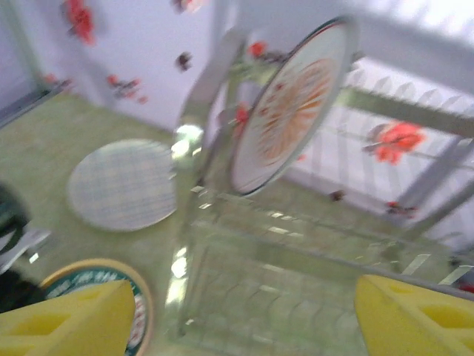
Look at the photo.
**Tool tip moves 4 cm along its heading. Still short of the dish rack near (269, 263) afterwards? (Y/N)**
Y

**How far to go forward till I'm level with the plate near (293, 104)? Report lengths in centimetres. Reply in plain English.**
I'd say 21.6 cm.

**Sideways adjustment for the plate near (293, 104)? Report lengths in centimetres. Reply in plain English.**
5.1 cm right.

**what's the side-to-side gap from the fingers to the dish rack near (269, 263)
Report lengths in centimetres. Reply in plain English.**
It comes to 2.2 cm right.

**In the image seen by the wrist camera, must the arm shift upward or downward to aim at the plate near (293, 104)? Reply in plain English.**
The answer is up.

